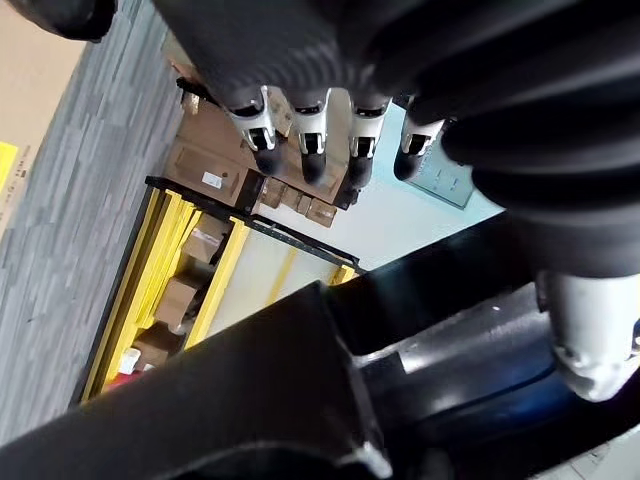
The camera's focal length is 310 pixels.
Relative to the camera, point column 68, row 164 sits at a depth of 1229 mm.
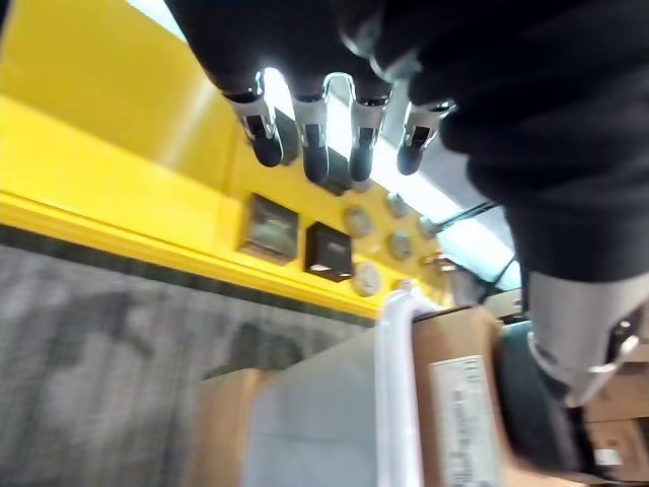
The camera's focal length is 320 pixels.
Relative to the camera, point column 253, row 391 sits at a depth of 476 mm.
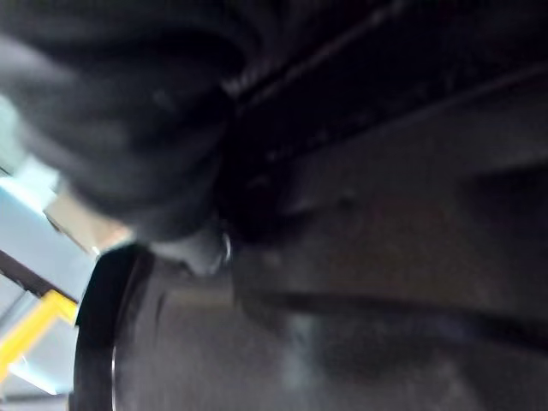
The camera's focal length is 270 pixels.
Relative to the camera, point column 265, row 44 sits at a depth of 68 mm.
